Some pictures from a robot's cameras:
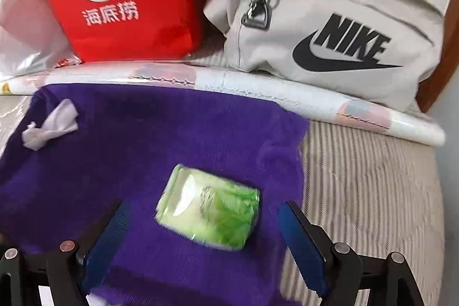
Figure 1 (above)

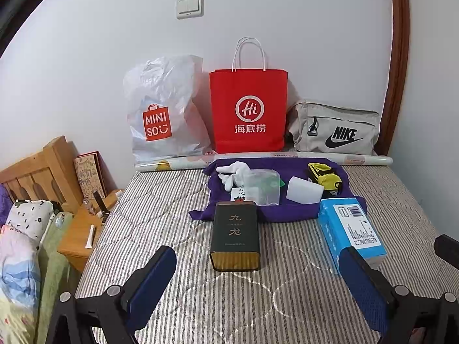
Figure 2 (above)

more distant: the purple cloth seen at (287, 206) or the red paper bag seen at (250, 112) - the red paper bag
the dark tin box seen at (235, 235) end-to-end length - 0.131 meters
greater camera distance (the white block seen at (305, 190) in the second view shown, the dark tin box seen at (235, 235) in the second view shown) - the white block
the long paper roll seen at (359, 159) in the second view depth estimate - 0.611 meters
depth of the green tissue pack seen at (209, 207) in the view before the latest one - 0.165 meters
